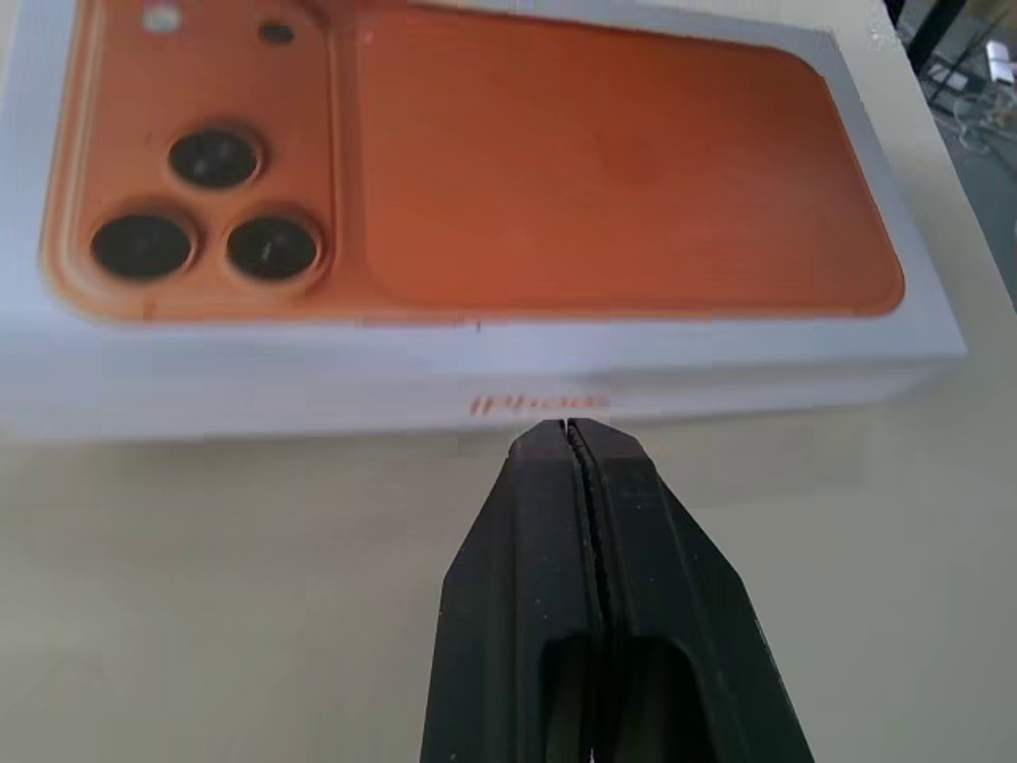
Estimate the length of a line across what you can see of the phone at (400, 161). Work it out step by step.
Physical span ~ 15.4 cm
Endpoints: (55, 158), (858, 166)
Span in the image = sqrt((858 - 55)**2 + (166 - 158)**2) = 803 px
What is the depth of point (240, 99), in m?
0.10
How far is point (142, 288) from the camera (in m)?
0.09
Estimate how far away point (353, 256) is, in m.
0.10
